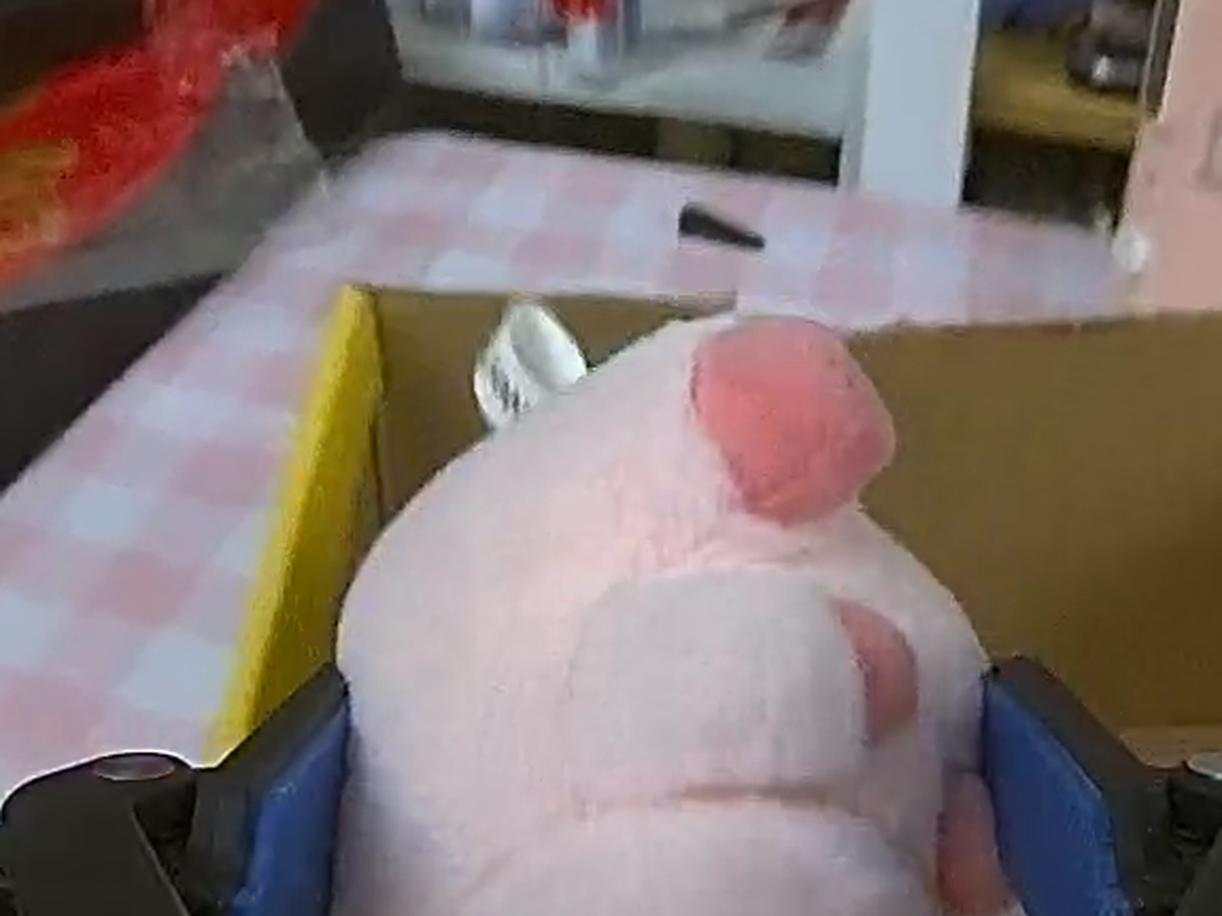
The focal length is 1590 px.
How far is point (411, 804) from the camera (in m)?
0.116
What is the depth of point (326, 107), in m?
0.599
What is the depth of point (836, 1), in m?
0.738
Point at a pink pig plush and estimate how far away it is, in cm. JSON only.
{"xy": [683, 719], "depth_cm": 11.2}
